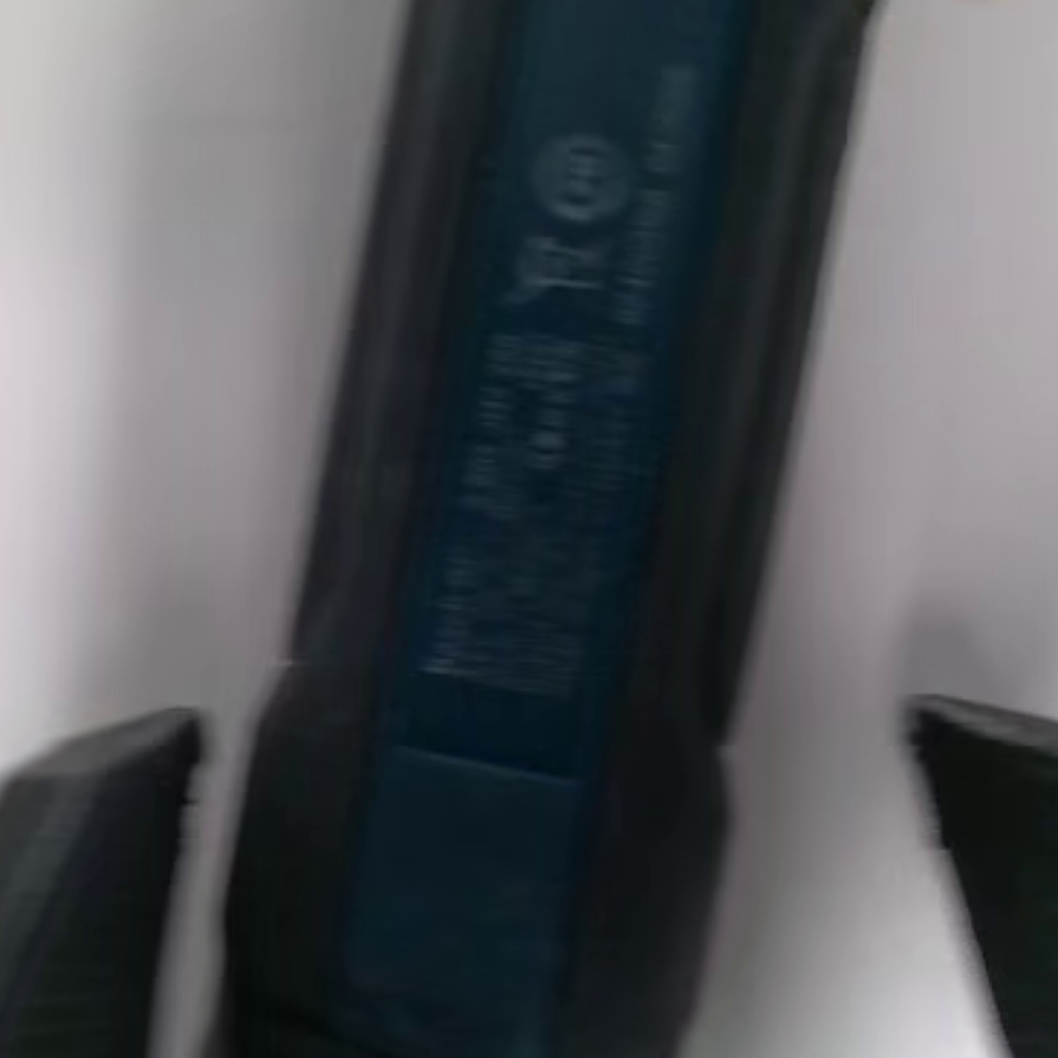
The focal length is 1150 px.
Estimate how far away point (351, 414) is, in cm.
8.2
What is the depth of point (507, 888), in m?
0.08
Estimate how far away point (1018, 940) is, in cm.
8.4
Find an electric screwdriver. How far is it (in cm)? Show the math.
Pixel: (487, 810)
Edge pixels: (299, 607), (734, 688)
Size in pixels = sqrt((734 - 299)^2 + (688 - 607)^2) = 442 px
Actual size ≈ 3.2 cm
Depth = focal length * actual size / size in pixels = 1150 * 3.2 / 442 = 8.3 cm
